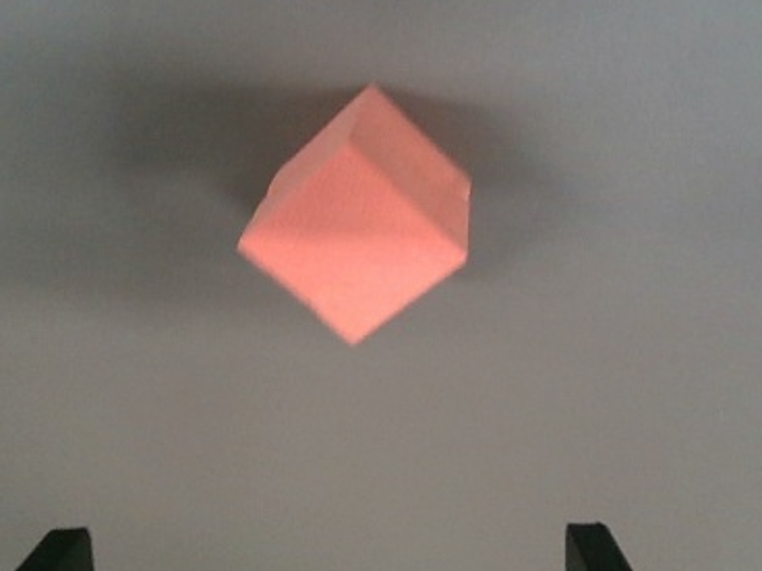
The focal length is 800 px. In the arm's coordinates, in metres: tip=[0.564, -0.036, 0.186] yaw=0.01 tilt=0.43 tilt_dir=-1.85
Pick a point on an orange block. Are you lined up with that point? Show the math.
Orange block: at (357, 214)
Going straight down, the gripper lands at: (397, 227)
Gap right in the picture ≈ -0.014 m
Gap up in the picture ≈ 0.005 m
Picture right, in the arm's axes = (cos(yaw), sin(yaw)) = (cos(0.01), sin(0.01)) = (1.000, 0.010)
Picture up, in the arm's axes = (-sin(yaw), cos(yaw)) = (-0.010, 1.000)
Move = gap right × picture right + gap up × picture up = -0.014 × (1.000, 0.010) + 0.005 × (-0.010, 1.000) = (-0.014, 0.005) m
New position = tip + move = (0.564, -0.036) + (-0.014, 0.005) = (0.550, -0.031) m
Length of the move = √((-0.014)² + 0.005²) = 0.015 m
Lined up (within 0.02 m)? 0.015 < 0.02, so yes
